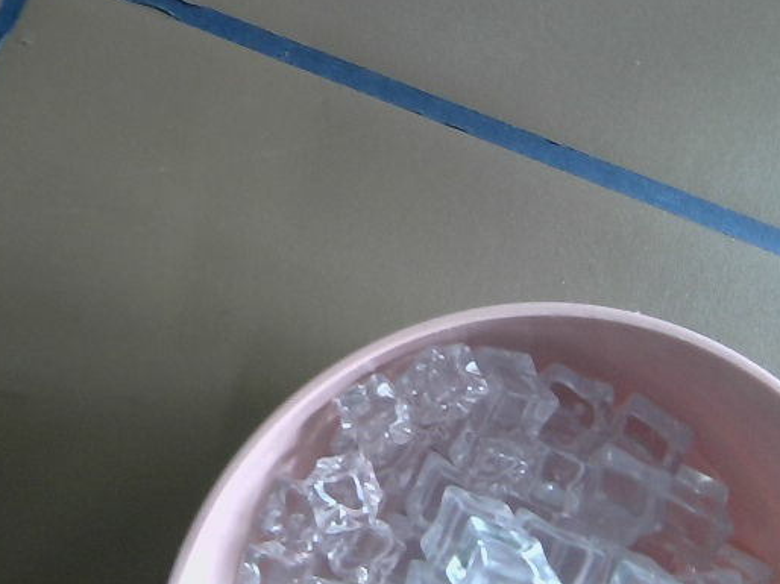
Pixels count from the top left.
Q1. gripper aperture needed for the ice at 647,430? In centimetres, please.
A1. 1.8 cm

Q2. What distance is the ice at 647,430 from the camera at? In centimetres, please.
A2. 23.1 cm

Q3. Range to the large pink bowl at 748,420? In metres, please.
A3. 0.204 m

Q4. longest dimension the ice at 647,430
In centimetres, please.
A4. 2.5 cm

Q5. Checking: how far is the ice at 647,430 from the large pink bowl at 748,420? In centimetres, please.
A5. 3.4 cm

